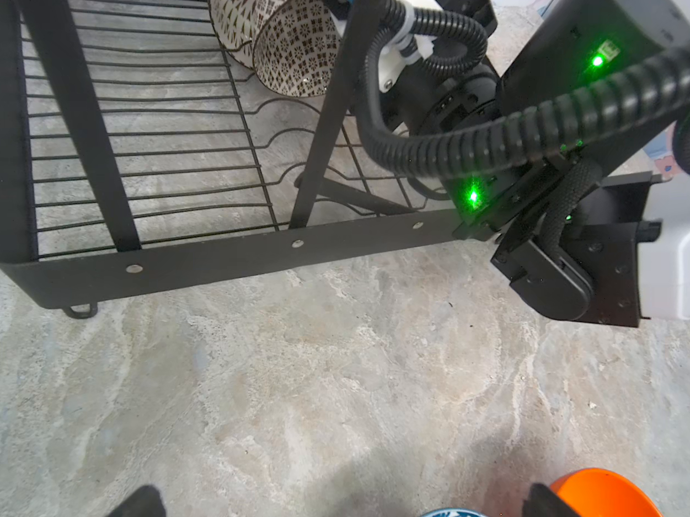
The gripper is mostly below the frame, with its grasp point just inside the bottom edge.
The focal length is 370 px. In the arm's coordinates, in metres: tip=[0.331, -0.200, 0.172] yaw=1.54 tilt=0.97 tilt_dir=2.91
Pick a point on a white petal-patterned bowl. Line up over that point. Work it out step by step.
White petal-patterned bowl: at (246, 4)
Spot straight below the gripper: (267, 500)
Gap right in the image ≈ -0.053 m
Gap up in the image ≈ 0.320 m
Image right, in the arm's axes = (cos(yaw), sin(yaw)) = (cos(1.54), sin(1.54)) = (0.031, 1.000)
Image up, in the arm's axes = (-sin(yaw), cos(yaw)) = (-1.000, 0.031)
Move = gap right × image right + gap up × image up = -0.053 × (0.031, 1.000) + 0.320 × (-1.000, 0.031) = (-0.322, -0.043) m
Goal = tip + move = (0.331, -0.200) + (-0.322, -0.043) = (0.009, -0.243) m
Length of the move = √((-0.322)² + (-0.043)²) = 0.325 m
Lined up already (within 0.02 m)? 0.325 ≥ 0.02, so no
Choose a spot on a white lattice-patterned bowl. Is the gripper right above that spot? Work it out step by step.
White lattice-patterned bowl: at (294, 48)
Spot straight below the gripper: (267, 500)
Gap right in the image ≈ -0.011 m, after correcting for the viewing angle (in raw pixels, the point is right of the landing spot)
Gap up in the image ≈ 0.323 m
Image right, in the arm's axes = (cos(yaw), sin(yaw)) = (cos(1.54), sin(1.54)) = (0.031, 1.000)
Image up, in the arm's axes = (-sin(yaw), cos(yaw)) = (-1.000, 0.031)
Move = gap right × image right + gap up × image up = -0.011 × (0.031, 1.000) + 0.323 × (-1.000, 0.031) = (-0.323, -0.001) m
Goal = tip + move = (0.331, -0.200) + (-0.323, -0.001) = (0.008, -0.201) m
Length of the move = √((-0.323)² + (-0.001)²) = 0.323 m
Lined up (within 0.02 m)? 0.323 ≥ 0.02, so no
